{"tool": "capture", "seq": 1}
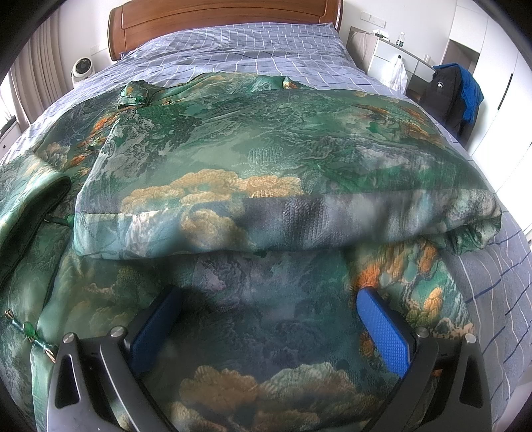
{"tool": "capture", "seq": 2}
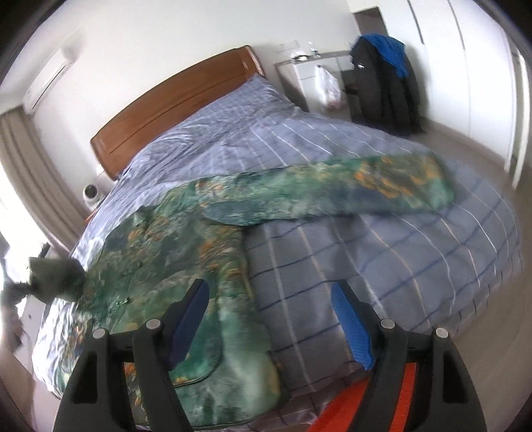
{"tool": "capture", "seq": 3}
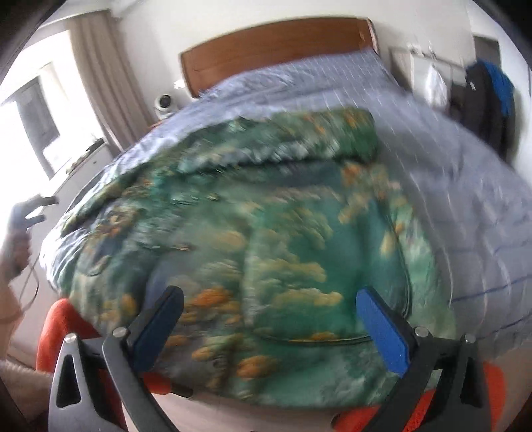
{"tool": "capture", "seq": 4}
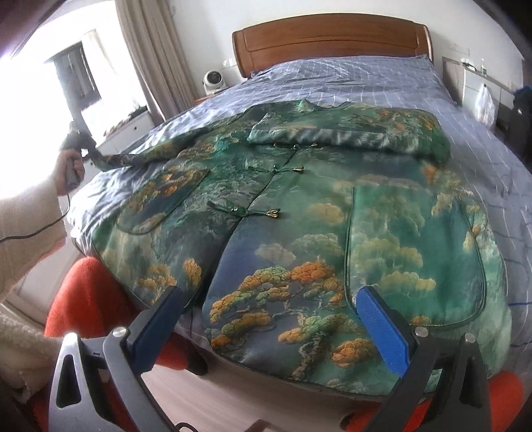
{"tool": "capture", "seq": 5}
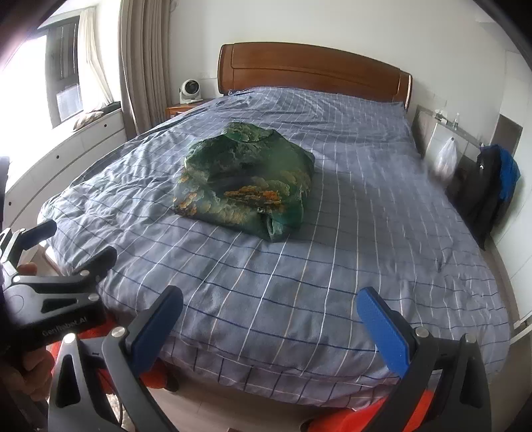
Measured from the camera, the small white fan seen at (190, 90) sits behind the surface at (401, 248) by 49.9 inches.
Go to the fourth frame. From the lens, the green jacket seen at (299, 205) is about 7.7 inches away.
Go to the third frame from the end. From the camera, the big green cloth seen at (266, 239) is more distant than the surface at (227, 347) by 2.0 inches.
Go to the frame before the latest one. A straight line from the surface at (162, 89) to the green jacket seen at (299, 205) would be 91.5 inches long.
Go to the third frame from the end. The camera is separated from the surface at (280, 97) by 30.4 inches.
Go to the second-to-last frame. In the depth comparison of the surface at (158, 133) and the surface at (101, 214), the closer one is the surface at (101, 214).
